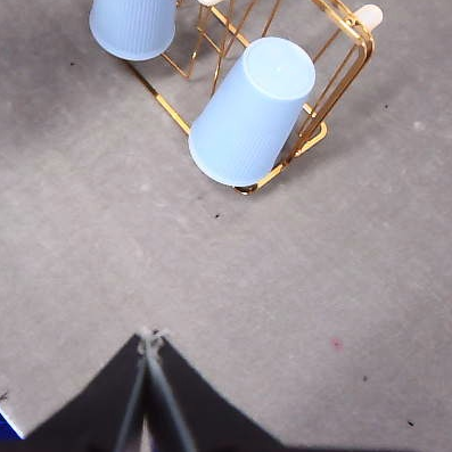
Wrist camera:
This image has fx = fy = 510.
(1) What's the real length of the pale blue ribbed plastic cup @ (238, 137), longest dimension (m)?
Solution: About 0.12 meters.
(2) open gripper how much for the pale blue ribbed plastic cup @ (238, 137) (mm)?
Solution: About 66 millimeters.
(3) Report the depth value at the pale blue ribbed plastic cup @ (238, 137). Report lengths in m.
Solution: About 0.40 meters.
